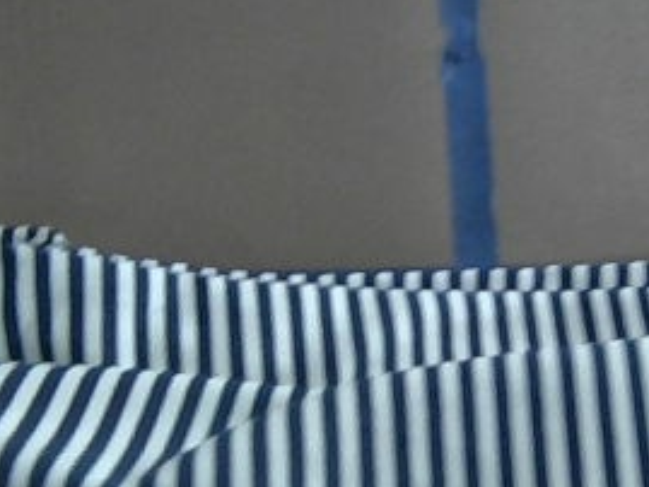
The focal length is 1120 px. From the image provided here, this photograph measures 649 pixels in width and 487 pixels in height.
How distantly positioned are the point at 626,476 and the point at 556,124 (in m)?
0.091

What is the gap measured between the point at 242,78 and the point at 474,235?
0.062 metres

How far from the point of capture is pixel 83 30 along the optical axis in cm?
26.3

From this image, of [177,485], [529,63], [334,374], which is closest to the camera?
[177,485]

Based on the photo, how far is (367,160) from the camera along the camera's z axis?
251mm

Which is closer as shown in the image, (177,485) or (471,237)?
(177,485)

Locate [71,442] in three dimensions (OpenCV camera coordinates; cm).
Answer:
(-4.6, 3.7, 21.2)

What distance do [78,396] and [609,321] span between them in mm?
108

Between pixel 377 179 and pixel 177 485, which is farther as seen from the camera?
pixel 377 179

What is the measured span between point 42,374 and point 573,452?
10.4 centimetres

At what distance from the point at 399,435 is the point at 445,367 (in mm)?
16

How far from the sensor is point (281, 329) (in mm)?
233

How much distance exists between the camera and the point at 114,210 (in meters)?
0.251

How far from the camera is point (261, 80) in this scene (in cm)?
25.7

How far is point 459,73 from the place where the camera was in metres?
0.254

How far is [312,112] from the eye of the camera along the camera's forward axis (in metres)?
0.254

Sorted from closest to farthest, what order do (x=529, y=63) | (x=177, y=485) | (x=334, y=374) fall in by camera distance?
(x=177, y=485) < (x=334, y=374) < (x=529, y=63)

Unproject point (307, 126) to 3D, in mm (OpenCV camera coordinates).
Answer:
(-3, -26, 254)

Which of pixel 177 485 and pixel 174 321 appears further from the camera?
pixel 174 321

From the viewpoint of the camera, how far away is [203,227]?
24.9 centimetres

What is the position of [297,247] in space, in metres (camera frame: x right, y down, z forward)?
(-0.006, 0.001, 0.246)

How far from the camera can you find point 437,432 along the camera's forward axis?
20.0 centimetres
